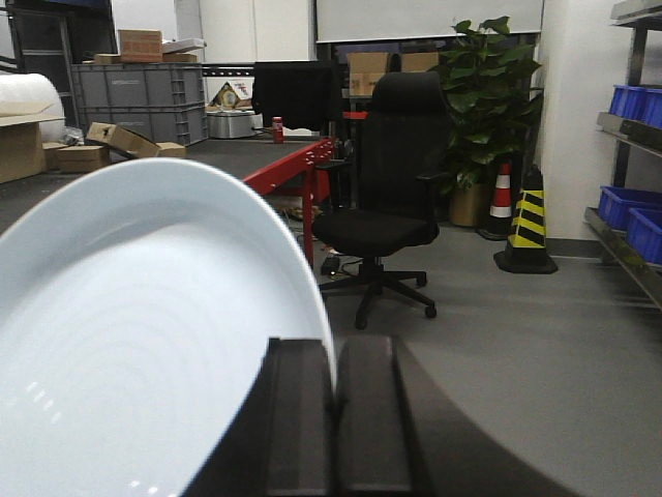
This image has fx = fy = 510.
Is the spot at <619, 50> farther from the camera than the white plate at pixel <136, 331>, or is it the other way around? The spot at <619, 50>.
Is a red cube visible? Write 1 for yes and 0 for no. 0
